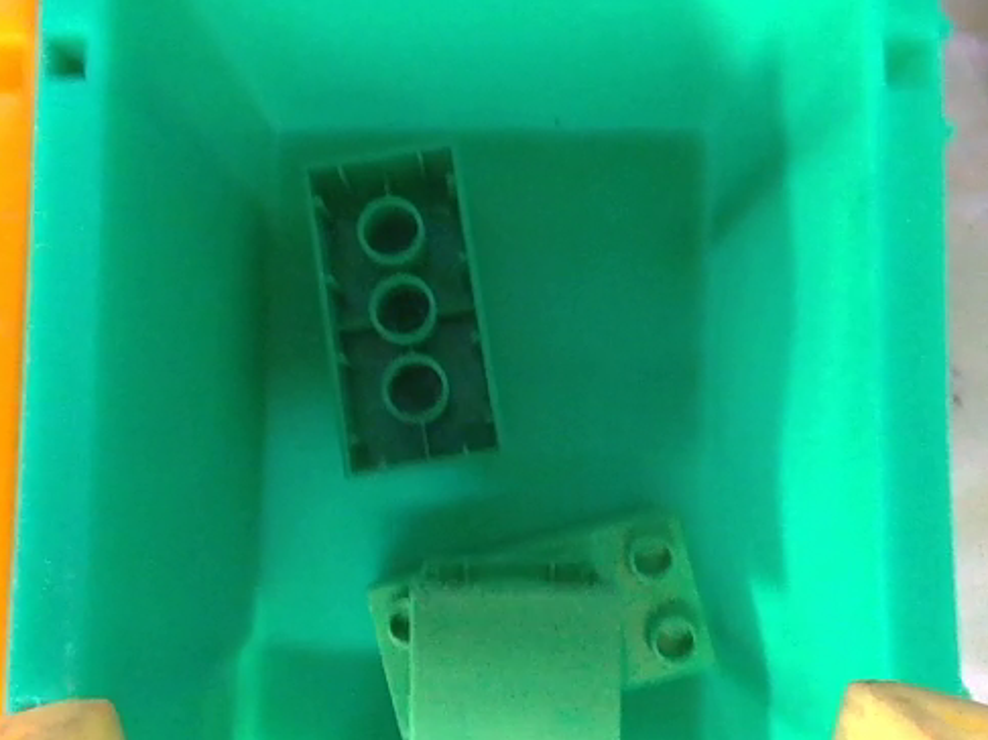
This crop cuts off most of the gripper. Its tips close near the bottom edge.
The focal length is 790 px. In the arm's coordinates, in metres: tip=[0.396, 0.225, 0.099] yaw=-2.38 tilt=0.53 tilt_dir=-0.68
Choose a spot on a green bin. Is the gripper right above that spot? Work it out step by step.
Green bin: at (133, 440)
Spot straight below the gripper: (490, 678)
Offset right in the image ~ -0.050 m
Offset up in the image ~ 0.037 m
Image right, in the arm's axes = (cos(yaw), sin(yaw)) = (cos(-2.38), sin(-2.38)) = (-0.724, -0.690)
Image up, in the arm's axes = (-sin(yaw), cos(yaw)) = (0.690, -0.724)
Move = offset right * image right + offset up * image up = -0.050 * (-0.724, -0.690) + 0.037 * (0.690, -0.724) = (0.062, 0.008) m
New position = tip + move = (0.396, 0.225) + (0.062, 0.008) = (0.458, 0.233) m
Distance to move = sqrt(0.062**2 + 0.008**2) = 0.063 m
Lined up (within 0.02 m)? 0.063 >= 0.02, so no
